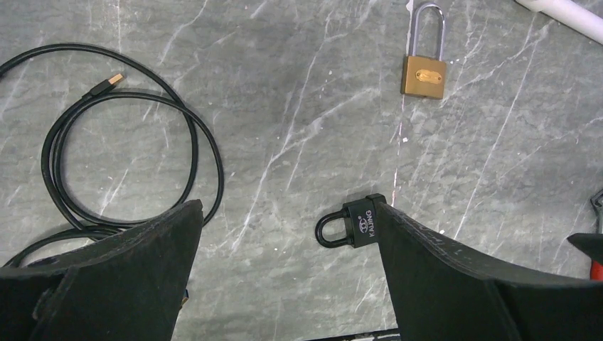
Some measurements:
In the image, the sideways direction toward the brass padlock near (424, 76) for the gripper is right.
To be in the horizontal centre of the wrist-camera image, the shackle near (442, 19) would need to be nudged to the left.
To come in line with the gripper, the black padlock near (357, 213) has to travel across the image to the left.
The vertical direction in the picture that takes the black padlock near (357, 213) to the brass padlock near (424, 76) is up.
